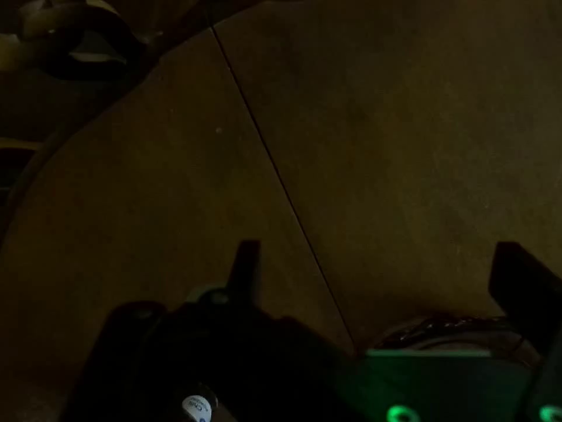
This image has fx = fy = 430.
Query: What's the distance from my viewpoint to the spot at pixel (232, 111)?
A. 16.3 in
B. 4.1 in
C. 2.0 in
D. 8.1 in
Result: A
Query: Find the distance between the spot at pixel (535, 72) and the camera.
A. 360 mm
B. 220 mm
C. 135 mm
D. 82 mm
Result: A
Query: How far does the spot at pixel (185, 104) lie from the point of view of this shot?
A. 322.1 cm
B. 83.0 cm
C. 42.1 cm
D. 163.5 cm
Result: C
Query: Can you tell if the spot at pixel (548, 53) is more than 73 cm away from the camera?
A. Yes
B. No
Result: B
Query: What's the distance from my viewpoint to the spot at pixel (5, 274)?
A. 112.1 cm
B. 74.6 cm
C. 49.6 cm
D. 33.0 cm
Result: C
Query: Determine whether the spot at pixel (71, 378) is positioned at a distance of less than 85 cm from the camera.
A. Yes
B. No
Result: A
